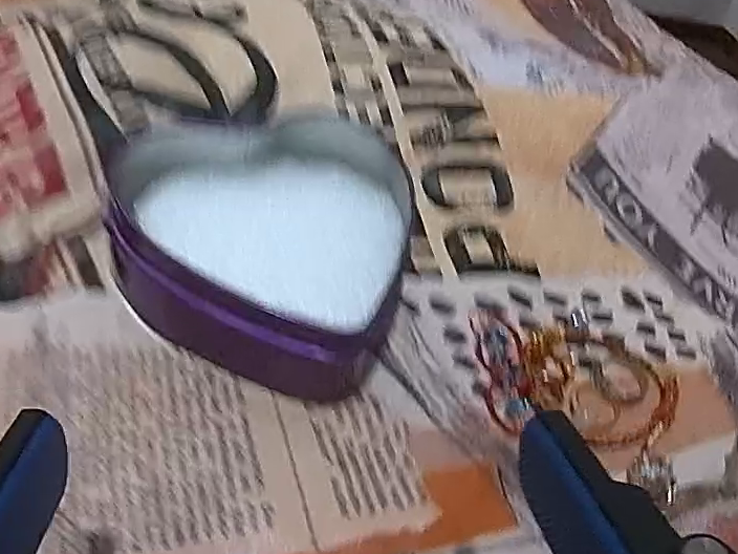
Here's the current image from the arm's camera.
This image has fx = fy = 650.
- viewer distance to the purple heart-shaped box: 17.5 cm
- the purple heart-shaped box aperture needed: 9.0 cm
